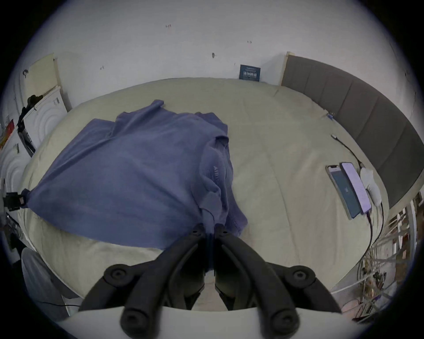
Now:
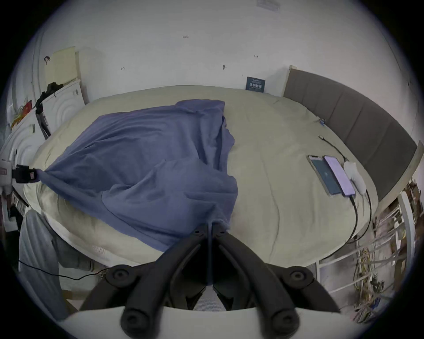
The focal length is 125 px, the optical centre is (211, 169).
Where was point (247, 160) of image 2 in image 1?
[259, 189]
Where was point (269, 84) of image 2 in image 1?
[265, 71]
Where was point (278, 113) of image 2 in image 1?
[283, 107]
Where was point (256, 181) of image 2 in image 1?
[274, 224]
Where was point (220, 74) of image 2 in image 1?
[210, 63]
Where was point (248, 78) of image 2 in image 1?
[242, 66]
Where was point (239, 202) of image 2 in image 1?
hidden
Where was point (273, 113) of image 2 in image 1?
[278, 108]
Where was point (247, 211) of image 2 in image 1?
hidden
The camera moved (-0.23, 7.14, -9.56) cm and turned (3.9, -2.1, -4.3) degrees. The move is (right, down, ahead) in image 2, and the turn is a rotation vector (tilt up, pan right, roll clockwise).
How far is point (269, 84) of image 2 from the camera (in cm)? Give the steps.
In image 1: (265, 71)
Lens distortion: too large to triangulate
Depth by eye ≈ 92.7 cm
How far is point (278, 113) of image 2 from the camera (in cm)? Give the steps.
In image 1: (283, 107)
Lens distortion: too large to triangulate
Depth by eye ≈ 49.8 cm
